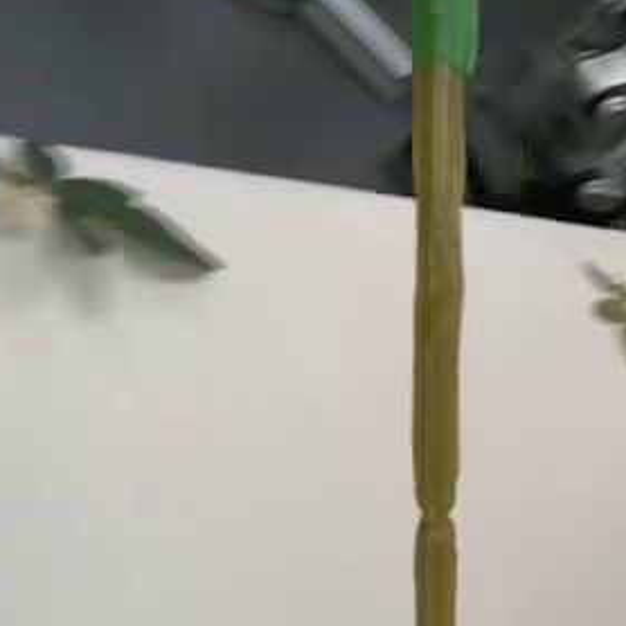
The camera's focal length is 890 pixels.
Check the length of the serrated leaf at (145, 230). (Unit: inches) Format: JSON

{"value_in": 2.4}

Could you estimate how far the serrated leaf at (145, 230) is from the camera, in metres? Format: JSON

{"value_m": 0.496}

